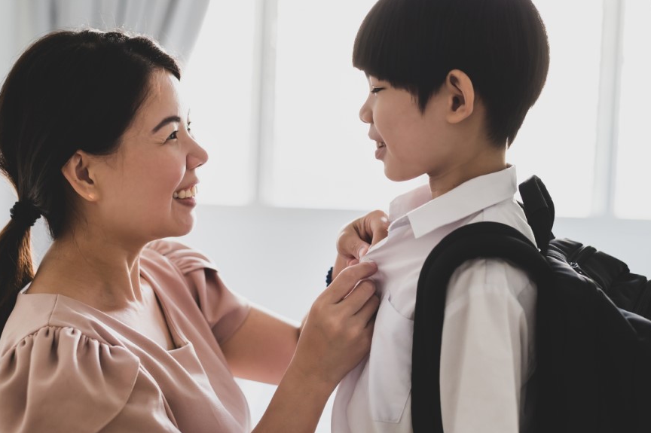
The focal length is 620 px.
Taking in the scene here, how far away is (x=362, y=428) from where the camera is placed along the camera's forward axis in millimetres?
864

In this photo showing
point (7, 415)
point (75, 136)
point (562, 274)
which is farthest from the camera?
point (75, 136)

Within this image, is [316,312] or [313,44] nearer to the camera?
[316,312]

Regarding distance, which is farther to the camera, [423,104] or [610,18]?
[610,18]

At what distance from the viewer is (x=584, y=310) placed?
0.68 m

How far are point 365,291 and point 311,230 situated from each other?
10.1 feet

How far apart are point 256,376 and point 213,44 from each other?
308cm

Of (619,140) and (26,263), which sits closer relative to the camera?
(26,263)

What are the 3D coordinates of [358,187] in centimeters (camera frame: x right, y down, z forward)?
(22, -19, 407)

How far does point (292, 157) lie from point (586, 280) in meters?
3.47

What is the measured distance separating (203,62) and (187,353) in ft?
10.6

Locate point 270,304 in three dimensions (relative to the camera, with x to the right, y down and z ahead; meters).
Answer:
(-0.37, 0.58, 4.07)

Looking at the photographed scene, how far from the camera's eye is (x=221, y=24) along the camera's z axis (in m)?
4.06

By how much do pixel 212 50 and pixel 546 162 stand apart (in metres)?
2.30

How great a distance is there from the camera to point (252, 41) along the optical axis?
13.1 feet

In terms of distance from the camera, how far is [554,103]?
12.8ft

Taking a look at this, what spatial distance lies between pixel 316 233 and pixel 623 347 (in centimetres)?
336

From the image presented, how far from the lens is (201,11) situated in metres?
3.62

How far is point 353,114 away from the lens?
403 centimetres

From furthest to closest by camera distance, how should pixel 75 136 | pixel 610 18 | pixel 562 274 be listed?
pixel 610 18 > pixel 75 136 > pixel 562 274

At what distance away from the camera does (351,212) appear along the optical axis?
397cm

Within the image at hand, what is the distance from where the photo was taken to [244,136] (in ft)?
13.5

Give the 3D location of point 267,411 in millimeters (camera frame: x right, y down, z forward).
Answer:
(-92, 312, 990)
